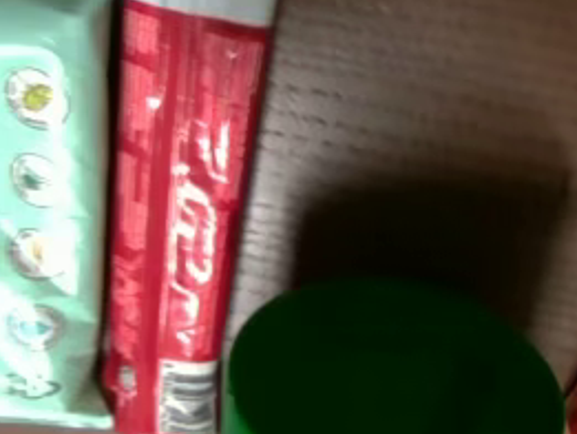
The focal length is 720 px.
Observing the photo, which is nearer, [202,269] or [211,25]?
[211,25]

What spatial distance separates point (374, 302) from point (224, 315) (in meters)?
0.036

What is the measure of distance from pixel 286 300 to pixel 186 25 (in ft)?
0.201

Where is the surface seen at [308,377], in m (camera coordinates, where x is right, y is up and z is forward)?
(0.004, -0.030, 0.136)

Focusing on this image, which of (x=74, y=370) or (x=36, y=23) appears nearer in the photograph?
(x=36, y=23)

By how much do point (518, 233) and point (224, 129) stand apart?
7.0 cm

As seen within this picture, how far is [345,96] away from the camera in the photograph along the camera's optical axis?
0.495 ft

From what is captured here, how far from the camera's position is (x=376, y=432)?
0.412 feet

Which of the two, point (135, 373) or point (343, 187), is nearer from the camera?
point (343, 187)

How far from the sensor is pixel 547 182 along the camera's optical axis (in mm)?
153

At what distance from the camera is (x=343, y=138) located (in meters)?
0.155

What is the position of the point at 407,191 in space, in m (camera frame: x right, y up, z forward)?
(0.027, 0.006, 0.159)

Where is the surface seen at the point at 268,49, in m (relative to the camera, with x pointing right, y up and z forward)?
(-0.004, 0.033, 0.142)

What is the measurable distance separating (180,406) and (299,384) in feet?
0.193

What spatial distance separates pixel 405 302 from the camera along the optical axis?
160 mm

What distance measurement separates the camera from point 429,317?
0.156 meters

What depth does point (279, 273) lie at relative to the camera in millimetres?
174

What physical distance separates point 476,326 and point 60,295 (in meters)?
0.092

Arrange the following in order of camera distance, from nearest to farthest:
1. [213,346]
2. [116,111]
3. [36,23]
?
[36,23]
[116,111]
[213,346]

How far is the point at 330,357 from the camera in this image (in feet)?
0.465

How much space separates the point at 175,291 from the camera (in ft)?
0.541

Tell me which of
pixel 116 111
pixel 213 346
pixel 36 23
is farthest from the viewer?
pixel 213 346
